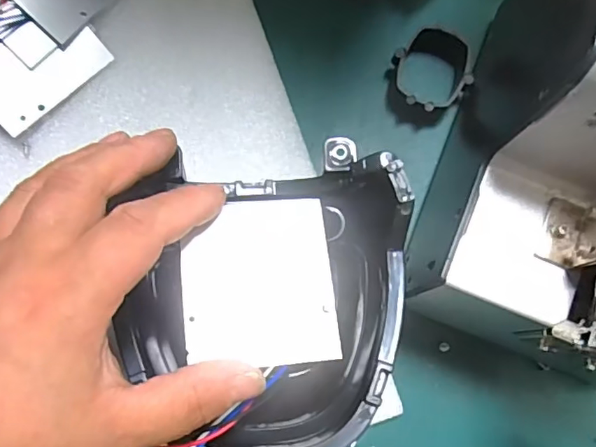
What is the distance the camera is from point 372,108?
30.7 centimetres

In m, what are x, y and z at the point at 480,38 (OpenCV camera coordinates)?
(0.101, -0.102, 0.317)

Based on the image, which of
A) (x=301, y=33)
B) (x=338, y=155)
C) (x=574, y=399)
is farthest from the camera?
(x=301, y=33)

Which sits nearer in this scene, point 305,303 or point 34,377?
point 34,377

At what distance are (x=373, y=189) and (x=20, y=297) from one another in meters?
0.146

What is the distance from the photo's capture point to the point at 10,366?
15.2cm

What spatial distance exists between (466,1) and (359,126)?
0.099m

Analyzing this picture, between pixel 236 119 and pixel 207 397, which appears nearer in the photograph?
pixel 207 397

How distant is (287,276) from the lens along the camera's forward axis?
0.717 feet

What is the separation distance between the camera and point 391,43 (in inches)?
12.65

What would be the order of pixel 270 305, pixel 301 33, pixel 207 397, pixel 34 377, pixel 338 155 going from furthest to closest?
1. pixel 301 33
2. pixel 338 155
3. pixel 270 305
4. pixel 207 397
5. pixel 34 377

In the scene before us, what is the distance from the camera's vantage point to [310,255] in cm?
22.2

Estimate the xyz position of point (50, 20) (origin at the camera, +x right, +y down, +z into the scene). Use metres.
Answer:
(-0.126, -0.101, 0.273)

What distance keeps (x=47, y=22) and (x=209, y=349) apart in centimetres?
18.9

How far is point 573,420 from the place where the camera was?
0.275 metres

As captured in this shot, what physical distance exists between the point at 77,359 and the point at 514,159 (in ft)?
0.573

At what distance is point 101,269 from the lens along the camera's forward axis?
17.0 cm

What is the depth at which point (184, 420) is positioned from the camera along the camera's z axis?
17.8cm

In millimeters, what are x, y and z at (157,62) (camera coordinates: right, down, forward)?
(-77, -86, 293)

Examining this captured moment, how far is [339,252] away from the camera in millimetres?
250

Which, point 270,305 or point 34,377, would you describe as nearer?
point 34,377

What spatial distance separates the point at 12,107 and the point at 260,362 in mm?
182

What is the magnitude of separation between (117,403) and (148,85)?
18.1cm
